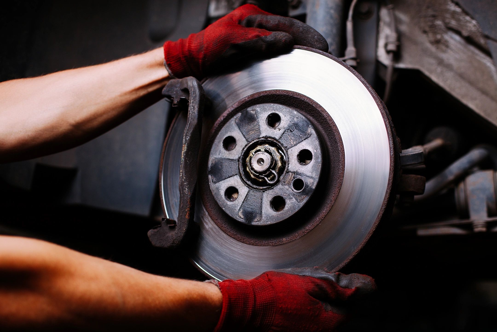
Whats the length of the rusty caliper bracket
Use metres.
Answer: ~0.217 meters.
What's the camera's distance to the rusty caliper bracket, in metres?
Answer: ~0.643 meters.
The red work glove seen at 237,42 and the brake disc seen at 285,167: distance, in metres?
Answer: ~0.179 meters.
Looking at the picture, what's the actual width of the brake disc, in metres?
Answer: ~0.311 meters.
